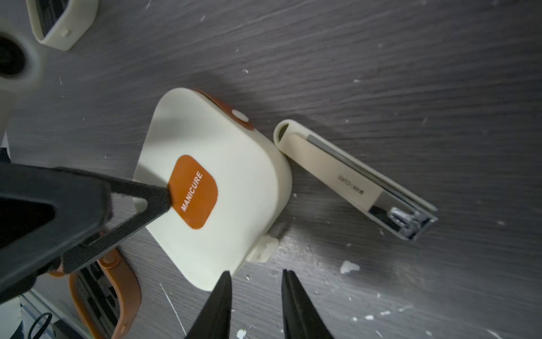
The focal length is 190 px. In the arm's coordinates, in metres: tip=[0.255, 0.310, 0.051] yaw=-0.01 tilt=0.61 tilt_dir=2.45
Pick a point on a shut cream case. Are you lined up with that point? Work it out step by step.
Shut cream case: pixel (234, 175)
Where the gripper would land, going straight down: (292, 245)
Offset right in the picture ≈ -0.023 m
Offset up in the picture ≈ 0.047 m
Picture right, in the arm's axes = (cos(yaw), sin(yaw)) = (cos(-0.01), sin(-0.01)) = (1.000, -0.010)
Picture up, in the arm's axes = (-sin(yaw), cos(yaw)) = (0.010, 1.000)
Move = offset right · picture right + offset up · picture up = -0.023 · (1.000, -0.010) + 0.047 · (0.010, 1.000) = (-0.023, 0.047) m
Goal = tip + move = (0.255, 0.310) + (-0.023, 0.047) = (0.232, 0.357) m
Distance to move = √((-0.023)² + 0.047²) = 0.052 m
Lined up (within 0.02 m)? 0.052 ≥ 0.02, so no
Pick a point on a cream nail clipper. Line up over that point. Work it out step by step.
Cream nail clipper: pixel (352, 178)
Where the gripper would land, going straight down: (292, 245)
Offset right in the picture ≈ 0.036 m
Offset up in the picture ≈ 0.046 m
Picture right, in the arm's axes = (cos(yaw), sin(yaw)) = (cos(-0.01), sin(-0.01)) = (1.000, -0.010)
Picture up, in the arm's axes = (-sin(yaw), cos(yaw)) = (0.010, 1.000)
Move = offset right · picture right + offset up · picture up = 0.036 · (1.000, -0.010) + 0.046 · (0.010, 1.000) = (0.036, 0.046) m
Goal = tip + move = (0.255, 0.310) + (0.036, 0.046) = (0.291, 0.356) m
Distance to move = √(0.036² + 0.046²) = 0.058 m
Lined up to begin with (within 0.02 m)? 0.058 ≥ 0.02, so no
